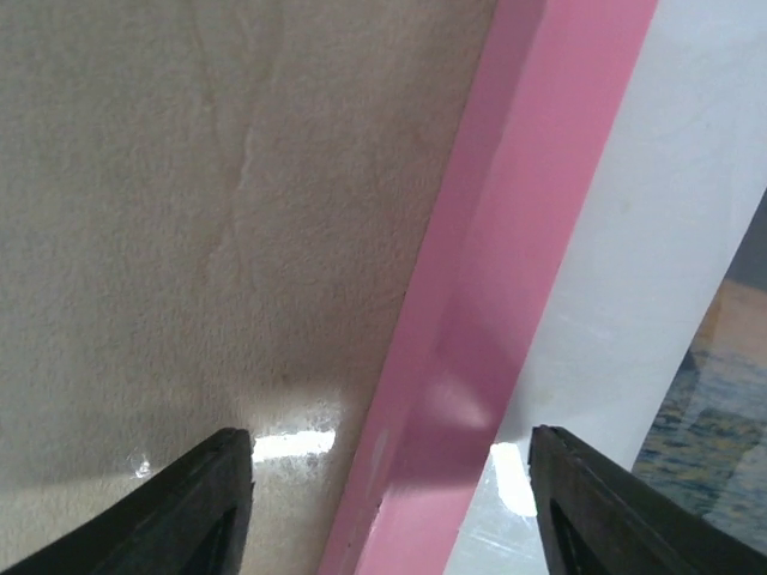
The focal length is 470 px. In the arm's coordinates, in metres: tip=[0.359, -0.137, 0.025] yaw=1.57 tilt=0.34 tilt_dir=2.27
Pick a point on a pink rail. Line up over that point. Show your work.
Pink rail: pixel (479, 324)
Going straight down, the gripper lands at: (391, 454)
Offset right in the image ≈ 0.015 m
Offset up in the image ≈ 0.028 m
Image right, in the arm's axes = (cos(yaw), sin(yaw)) = (cos(1.57), sin(1.57)) = (0.001, 1.000)
Image up, in the arm's axes = (-sin(yaw), cos(yaw)) = (-1.000, 0.001)
Move = offset right × image right + offset up × image up = 0.015 × (0.001, 1.000) + 0.028 × (-1.000, 0.001) = (-0.028, 0.015) m
New position = tip + move = (0.359, -0.137) + (-0.028, 0.015) = (0.331, -0.122) m
Distance to move = √((-0.028)² + 0.015²) = 0.032 m
Lined up already (within 0.02 m)? 0.032 ≥ 0.02, so no
